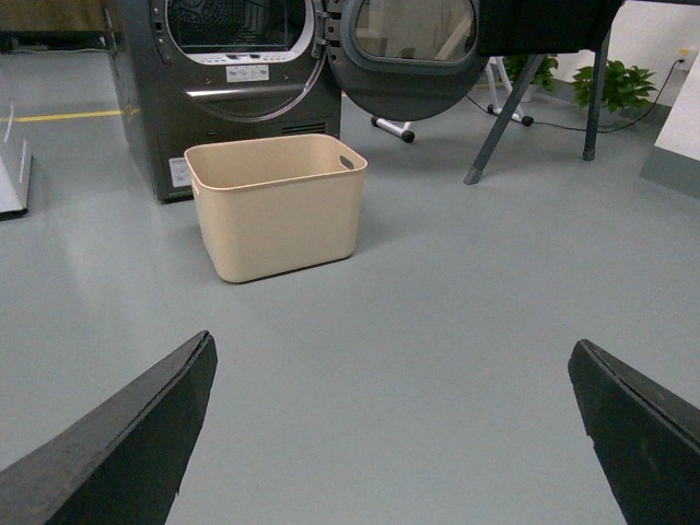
I'm checking: pixel (x=241, y=214) further than 41 centimeters from the camera? Reply YES or NO. YES
how far away is pixel (x=357, y=164) from the camera in this shot 108.2 centimeters
Estimate the camera's range to pixel (x=609, y=480). 8.7 centimeters
